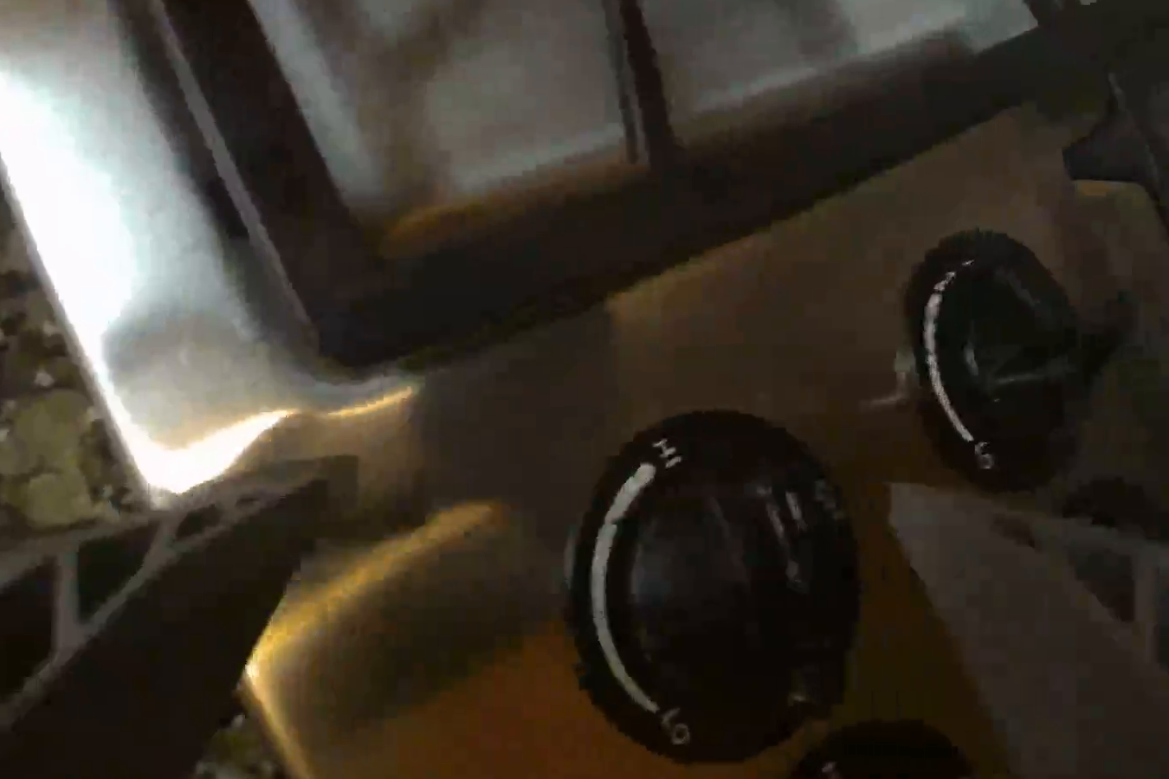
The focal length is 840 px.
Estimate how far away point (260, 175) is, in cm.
12.7
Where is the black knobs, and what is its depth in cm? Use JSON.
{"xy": [711, 587], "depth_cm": 15.6}
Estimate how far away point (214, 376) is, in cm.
13.7
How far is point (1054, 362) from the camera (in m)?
0.187
